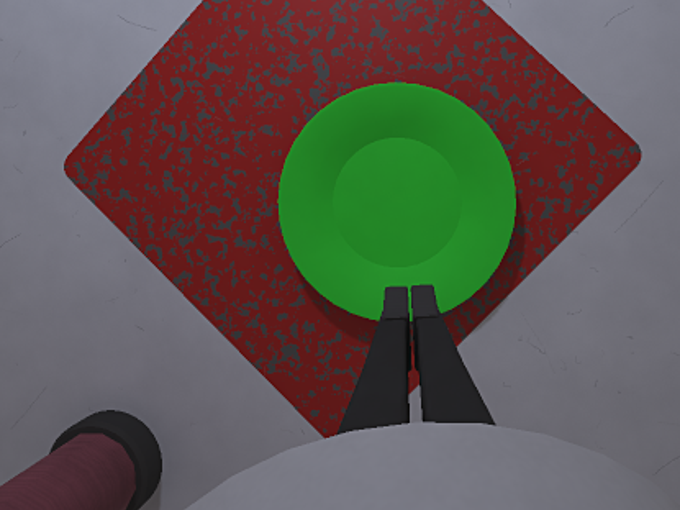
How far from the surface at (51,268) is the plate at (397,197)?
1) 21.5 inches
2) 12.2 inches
2
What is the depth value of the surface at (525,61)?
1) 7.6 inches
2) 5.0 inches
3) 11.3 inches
3
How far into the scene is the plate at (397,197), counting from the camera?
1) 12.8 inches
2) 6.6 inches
1
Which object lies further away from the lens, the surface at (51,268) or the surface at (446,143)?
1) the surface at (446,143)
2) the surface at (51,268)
2
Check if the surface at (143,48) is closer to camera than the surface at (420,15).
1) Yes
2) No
2
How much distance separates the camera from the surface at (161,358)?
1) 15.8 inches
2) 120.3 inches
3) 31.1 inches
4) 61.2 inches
1
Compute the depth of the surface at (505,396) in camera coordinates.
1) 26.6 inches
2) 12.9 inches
2
